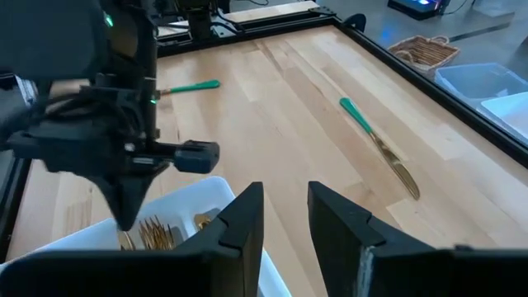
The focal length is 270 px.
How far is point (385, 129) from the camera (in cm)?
46.8
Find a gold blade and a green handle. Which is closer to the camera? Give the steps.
Gold blade: at (393, 160), depth ~ 42.1 cm
Green handle: at (345, 102), depth ~ 51.8 cm
Comparison: 42.1 < 51.8
Closer: gold blade
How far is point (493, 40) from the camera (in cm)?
259.4
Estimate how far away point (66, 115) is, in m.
0.195
